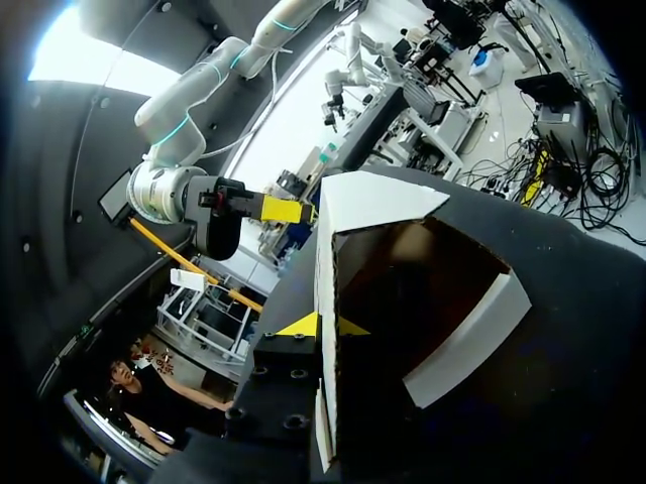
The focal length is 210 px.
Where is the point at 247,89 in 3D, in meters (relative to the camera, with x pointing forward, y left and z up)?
(3.675, 1.703, 3.273)

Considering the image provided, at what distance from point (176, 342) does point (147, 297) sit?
5.015 ft

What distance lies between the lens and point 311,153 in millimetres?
4503

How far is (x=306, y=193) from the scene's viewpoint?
14.520 feet

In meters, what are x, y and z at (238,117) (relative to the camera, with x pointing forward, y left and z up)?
(3.944, 1.916, 2.662)

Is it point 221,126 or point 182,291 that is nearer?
point 182,291

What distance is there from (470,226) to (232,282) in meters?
4.310

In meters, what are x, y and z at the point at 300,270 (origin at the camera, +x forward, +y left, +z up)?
(0.577, 0.067, -0.093)

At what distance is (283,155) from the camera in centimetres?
460.7

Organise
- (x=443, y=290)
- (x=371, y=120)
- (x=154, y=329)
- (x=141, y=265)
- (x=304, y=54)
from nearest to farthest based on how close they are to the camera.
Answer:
(x=443, y=290)
(x=371, y=120)
(x=154, y=329)
(x=141, y=265)
(x=304, y=54)

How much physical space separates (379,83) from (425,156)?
84.2 centimetres

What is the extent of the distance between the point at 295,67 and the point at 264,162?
244.2 centimetres

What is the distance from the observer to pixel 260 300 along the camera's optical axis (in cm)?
391.9

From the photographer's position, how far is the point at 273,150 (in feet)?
14.977

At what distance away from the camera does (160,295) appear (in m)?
3.536

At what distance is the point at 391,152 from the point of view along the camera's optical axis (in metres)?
2.090

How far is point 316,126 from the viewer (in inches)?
171.29

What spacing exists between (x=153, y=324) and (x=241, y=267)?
2.216m

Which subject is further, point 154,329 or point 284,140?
point 284,140

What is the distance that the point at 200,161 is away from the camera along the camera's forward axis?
167.22 inches

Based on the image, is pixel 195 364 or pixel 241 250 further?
pixel 241 250

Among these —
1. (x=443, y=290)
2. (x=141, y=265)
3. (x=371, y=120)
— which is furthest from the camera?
(x=141, y=265)

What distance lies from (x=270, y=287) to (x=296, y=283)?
12.979 feet
